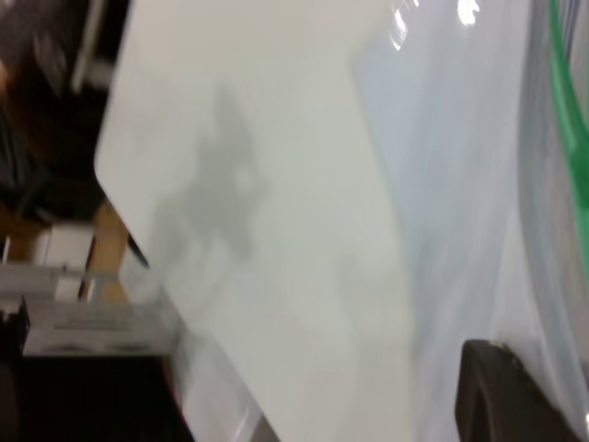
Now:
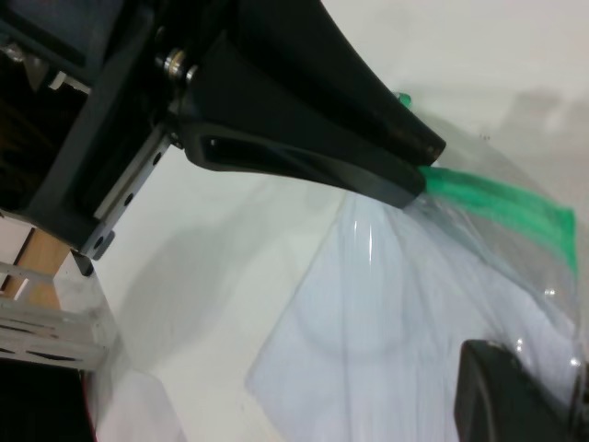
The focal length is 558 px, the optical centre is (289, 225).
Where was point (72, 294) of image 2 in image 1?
[137, 287]
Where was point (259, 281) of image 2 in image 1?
[286, 233]
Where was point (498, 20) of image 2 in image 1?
out of view
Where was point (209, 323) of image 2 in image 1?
[249, 283]
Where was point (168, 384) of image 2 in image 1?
[223, 346]
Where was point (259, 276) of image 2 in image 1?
[286, 229]
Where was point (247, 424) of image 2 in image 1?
[298, 369]
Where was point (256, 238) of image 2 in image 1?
[277, 193]
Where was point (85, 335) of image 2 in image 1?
[155, 323]
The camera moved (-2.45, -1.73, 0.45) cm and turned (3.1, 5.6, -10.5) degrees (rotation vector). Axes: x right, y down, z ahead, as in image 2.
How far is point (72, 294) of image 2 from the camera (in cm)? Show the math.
In image 1: (137, 287)
Lens distortion: small
Without the rotation = (137, 287) rotated by (-3.1, -5.6, 10.5) degrees = (64, 285)
Parallax in y = 285 - 294 = -9 px, too small to triangulate
Estimated depth: about 137.0 cm
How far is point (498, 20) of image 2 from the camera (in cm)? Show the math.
In image 1: out of view, so can't triangulate
Estimated depth: about 35.0 cm
